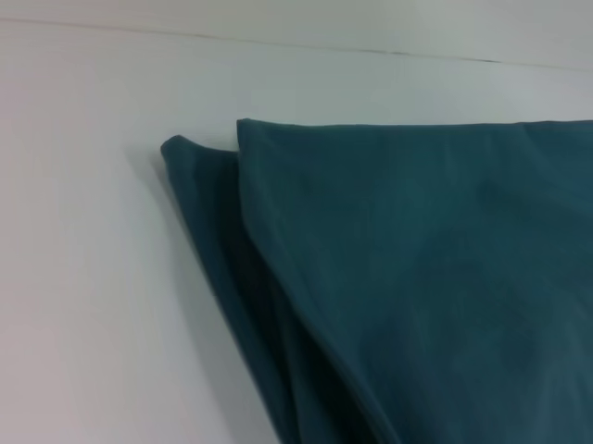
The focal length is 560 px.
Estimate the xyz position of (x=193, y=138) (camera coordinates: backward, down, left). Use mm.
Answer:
(-310, -48, 53)

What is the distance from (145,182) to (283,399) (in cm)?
12.4

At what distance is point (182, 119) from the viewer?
316 millimetres

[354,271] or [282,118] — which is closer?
[354,271]

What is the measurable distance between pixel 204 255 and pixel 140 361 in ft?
0.187

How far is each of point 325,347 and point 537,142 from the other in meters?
0.292

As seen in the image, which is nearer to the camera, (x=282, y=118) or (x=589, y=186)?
(x=282, y=118)

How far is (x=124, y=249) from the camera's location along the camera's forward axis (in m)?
0.247

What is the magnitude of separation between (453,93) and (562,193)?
12.0 cm

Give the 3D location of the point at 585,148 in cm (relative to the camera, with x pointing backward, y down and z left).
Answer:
(-46.5, -6.4, -24.0)

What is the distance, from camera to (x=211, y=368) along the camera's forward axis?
225 mm

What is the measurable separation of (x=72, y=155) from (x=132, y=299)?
8.4cm

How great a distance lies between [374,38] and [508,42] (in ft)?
0.639

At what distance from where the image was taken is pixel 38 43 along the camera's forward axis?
0.315 m

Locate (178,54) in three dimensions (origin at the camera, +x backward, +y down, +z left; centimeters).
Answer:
(-35.7, -10.9, 7.0)

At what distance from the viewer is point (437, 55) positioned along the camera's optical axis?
502 mm

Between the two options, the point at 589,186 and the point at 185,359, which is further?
the point at 589,186

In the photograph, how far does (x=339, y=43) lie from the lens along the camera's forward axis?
0.448 m

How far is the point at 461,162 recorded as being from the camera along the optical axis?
38.4 cm

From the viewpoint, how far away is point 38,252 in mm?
231

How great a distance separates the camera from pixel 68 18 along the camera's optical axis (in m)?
0.339

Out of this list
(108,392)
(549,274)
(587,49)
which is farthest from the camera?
(587,49)

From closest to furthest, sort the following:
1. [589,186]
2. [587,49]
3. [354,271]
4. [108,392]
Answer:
[108,392], [354,271], [589,186], [587,49]
